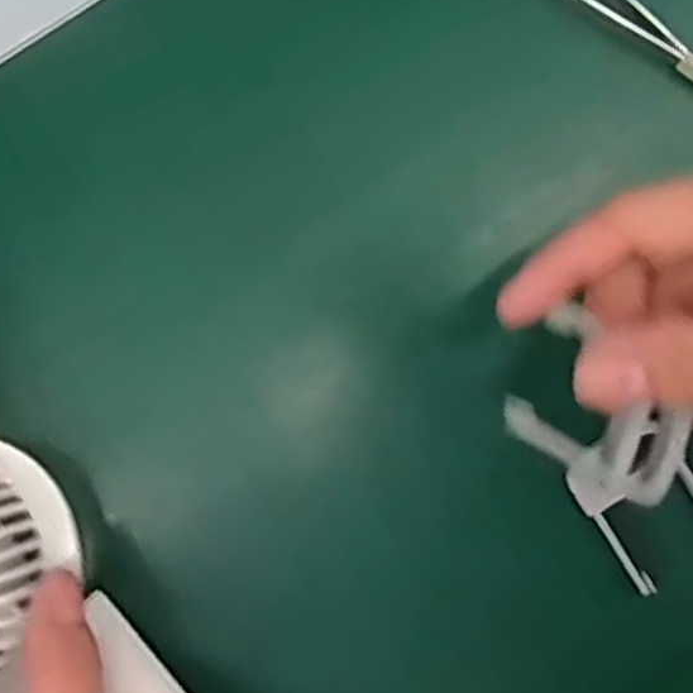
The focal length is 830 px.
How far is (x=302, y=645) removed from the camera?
0.440 m

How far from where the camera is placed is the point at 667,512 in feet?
1.465

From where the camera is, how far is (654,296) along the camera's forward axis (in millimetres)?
250

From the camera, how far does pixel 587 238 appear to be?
0.228 meters

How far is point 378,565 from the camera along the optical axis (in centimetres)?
46.0

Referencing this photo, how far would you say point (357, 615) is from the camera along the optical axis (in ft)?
1.482
